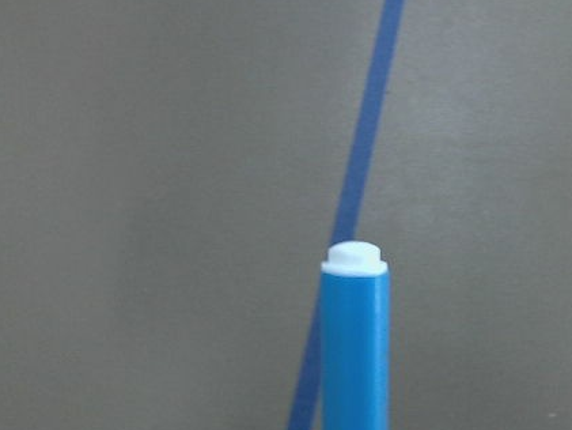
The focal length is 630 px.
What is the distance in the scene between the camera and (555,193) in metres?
0.29

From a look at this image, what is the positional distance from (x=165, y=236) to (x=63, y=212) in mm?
48

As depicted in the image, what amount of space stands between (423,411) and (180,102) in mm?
178

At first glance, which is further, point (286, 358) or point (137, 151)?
point (137, 151)

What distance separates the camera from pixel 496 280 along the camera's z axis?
0.28 meters

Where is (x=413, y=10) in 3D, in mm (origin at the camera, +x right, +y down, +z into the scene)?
(65, -105, 319)

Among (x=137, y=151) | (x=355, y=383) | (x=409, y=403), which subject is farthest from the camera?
(x=137, y=151)

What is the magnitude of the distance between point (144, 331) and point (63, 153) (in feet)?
0.30

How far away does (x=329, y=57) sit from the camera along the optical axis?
31.0 centimetres

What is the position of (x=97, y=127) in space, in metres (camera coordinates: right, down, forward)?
(-0.089, -0.042, 0.298)

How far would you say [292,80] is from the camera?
30.6 centimetres

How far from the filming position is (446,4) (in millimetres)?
319

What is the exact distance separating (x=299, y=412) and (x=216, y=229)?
0.09 m

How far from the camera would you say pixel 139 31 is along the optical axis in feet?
1.03

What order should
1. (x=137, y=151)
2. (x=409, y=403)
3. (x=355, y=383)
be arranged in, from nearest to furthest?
(x=355, y=383) → (x=409, y=403) → (x=137, y=151)

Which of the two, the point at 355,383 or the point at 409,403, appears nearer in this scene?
the point at 355,383

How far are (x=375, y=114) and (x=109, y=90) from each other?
0.13m

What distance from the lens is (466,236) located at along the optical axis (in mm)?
283

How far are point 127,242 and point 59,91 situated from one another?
8.4cm

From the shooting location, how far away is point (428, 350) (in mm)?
268

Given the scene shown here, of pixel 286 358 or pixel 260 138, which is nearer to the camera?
pixel 286 358

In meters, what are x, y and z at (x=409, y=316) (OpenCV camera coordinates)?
(0.054, 0.044, 0.272)

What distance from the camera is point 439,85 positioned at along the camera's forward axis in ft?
1.00
